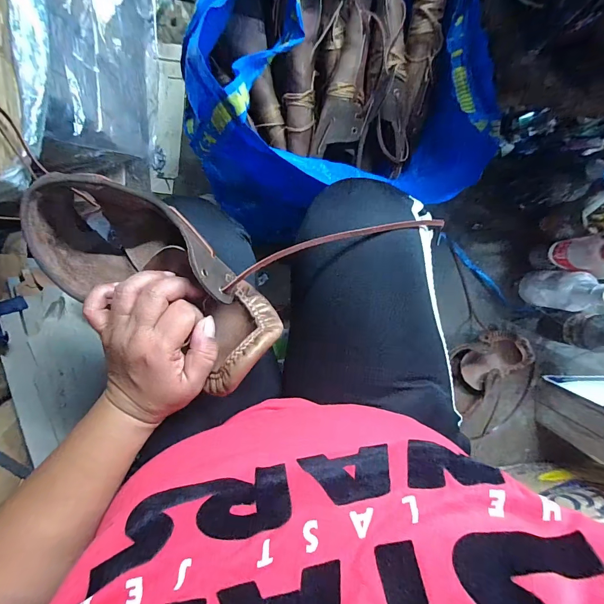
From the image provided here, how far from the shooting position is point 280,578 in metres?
0.156

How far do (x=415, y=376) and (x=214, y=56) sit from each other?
518 millimetres

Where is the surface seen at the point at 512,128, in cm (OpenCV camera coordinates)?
(35.7, -29.4, 65.4)

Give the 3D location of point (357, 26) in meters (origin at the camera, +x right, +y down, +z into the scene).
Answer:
(0.071, -0.375, 0.511)

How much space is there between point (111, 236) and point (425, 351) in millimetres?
318

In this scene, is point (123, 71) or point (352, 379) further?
point (123, 71)

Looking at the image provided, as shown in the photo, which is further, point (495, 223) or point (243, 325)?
point (495, 223)

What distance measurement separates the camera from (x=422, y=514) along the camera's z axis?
168 mm

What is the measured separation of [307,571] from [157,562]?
0.072m

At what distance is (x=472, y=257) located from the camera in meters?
0.760

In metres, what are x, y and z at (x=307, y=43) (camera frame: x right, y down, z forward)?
(0.003, -0.354, 0.507)

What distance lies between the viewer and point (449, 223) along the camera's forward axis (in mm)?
740

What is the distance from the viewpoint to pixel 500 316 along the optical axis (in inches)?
29.96

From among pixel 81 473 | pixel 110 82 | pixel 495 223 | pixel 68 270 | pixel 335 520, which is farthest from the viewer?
pixel 495 223

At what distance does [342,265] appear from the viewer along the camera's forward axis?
333 millimetres

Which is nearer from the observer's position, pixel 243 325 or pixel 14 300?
pixel 243 325

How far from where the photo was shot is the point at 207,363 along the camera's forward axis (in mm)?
276

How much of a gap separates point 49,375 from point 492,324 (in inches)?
32.57

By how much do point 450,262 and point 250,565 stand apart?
0.700 metres

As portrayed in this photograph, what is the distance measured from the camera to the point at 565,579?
0.496 feet

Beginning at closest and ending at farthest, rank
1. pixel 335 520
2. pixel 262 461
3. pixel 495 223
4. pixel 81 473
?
pixel 335 520, pixel 262 461, pixel 81 473, pixel 495 223

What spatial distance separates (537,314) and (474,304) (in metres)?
0.121

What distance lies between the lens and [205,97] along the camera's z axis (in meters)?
0.389
